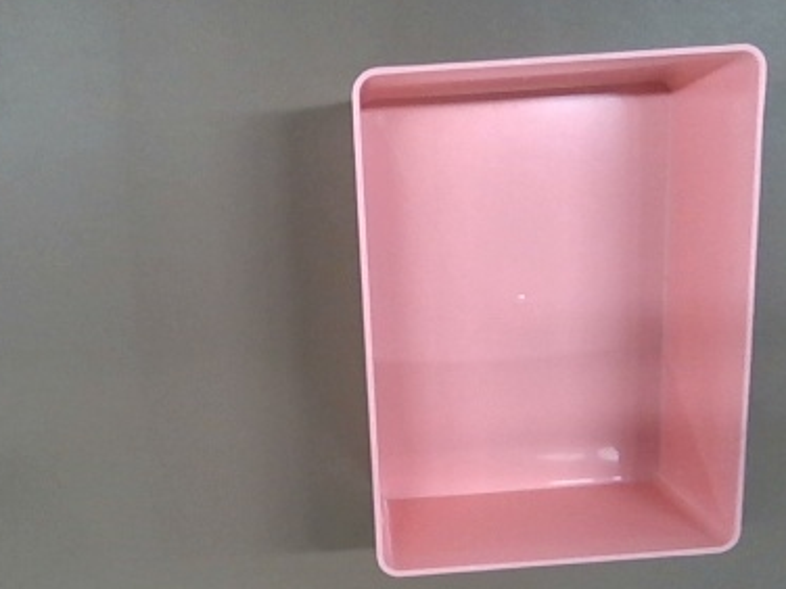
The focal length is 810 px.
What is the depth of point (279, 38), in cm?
55.1
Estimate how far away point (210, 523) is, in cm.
62.9
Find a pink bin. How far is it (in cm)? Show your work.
Position in the image: (561, 203)
Opposite edges: (366, 321), (750, 300)
Span in the image = sqrt((750 - 366)^2 + (321 - 300)^2) = 385 px
Actual span ≈ 25.1 cm
Depth = focal length * actual span / span in the image = 810 * 25.1 / 385 = 52.8 cm
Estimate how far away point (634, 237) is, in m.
0.58
